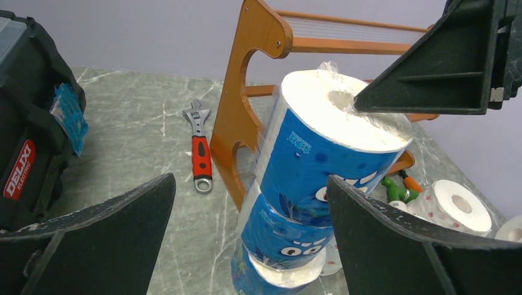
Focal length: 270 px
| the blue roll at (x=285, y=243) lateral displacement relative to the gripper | Right 3.1 cm |
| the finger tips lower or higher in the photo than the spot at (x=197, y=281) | Higher |
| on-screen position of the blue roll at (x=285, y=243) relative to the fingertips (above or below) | Below |
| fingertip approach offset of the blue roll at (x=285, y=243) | 1.5 cm |
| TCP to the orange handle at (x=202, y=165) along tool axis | 21.4 cm |
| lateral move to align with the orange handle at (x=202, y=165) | Left 10.7 cm |
